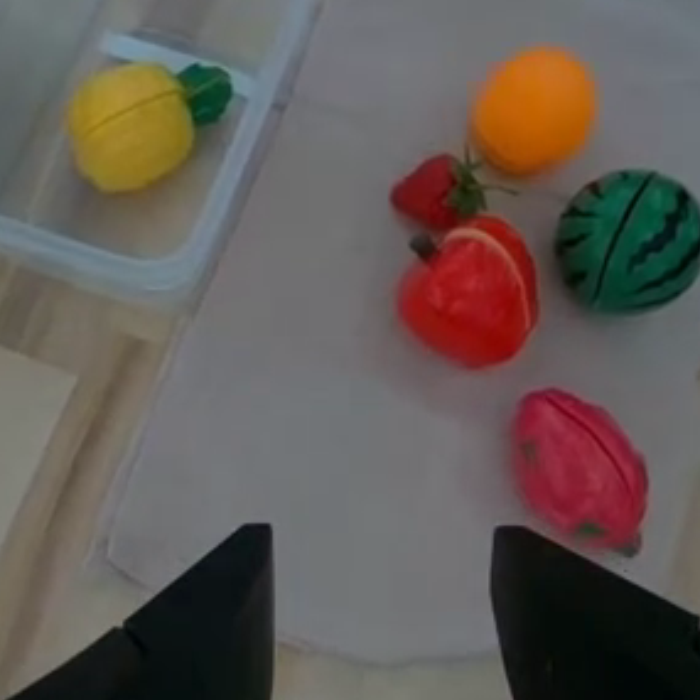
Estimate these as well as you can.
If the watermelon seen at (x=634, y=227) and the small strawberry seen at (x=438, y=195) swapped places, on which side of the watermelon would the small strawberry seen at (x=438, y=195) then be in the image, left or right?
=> right
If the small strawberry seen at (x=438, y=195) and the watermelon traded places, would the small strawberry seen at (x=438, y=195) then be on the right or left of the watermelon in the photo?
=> right
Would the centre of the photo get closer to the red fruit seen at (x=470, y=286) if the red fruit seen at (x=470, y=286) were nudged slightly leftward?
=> yes
